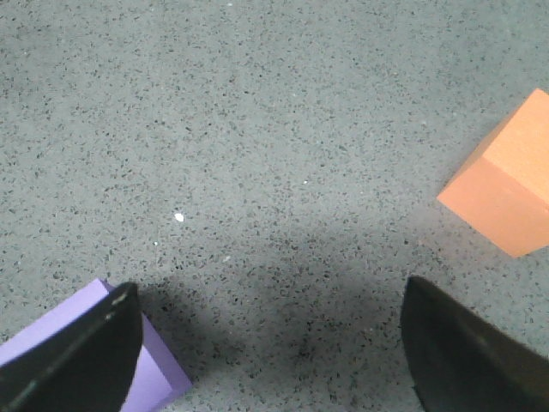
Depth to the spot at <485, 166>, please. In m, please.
0.223 m
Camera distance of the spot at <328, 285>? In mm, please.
253 mm
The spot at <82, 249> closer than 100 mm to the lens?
no
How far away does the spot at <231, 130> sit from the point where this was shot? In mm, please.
288 mm
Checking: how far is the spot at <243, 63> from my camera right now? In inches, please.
12.2 in
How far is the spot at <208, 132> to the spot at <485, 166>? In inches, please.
6.7 in
